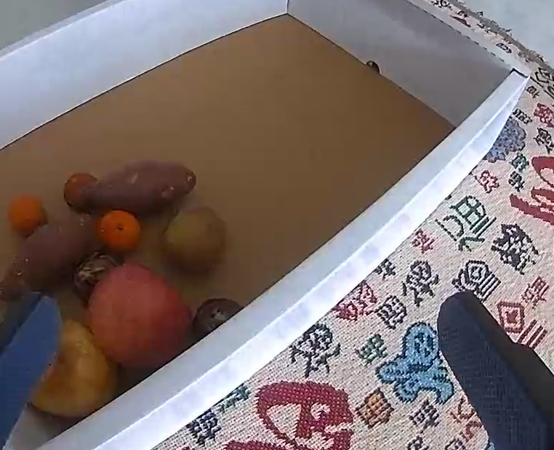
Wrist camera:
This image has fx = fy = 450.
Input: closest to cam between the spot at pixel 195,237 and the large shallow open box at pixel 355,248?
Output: The large shallow open box.
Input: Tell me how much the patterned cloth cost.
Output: I can't tell what the cloth cost from a photo.
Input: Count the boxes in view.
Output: One box
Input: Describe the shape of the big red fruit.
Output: It is roughly round, like a ball.
